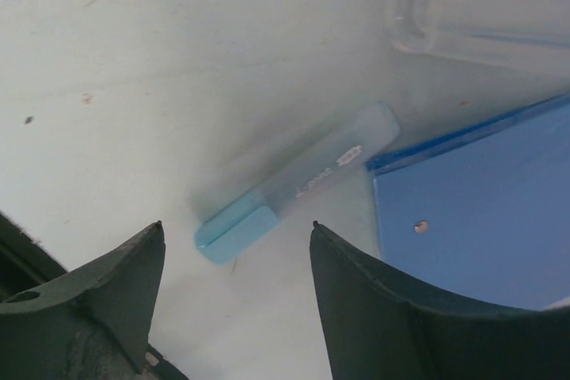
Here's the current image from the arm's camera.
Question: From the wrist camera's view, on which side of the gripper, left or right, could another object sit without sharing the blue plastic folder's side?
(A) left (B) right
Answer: A

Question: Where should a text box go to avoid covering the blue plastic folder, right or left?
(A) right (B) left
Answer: B

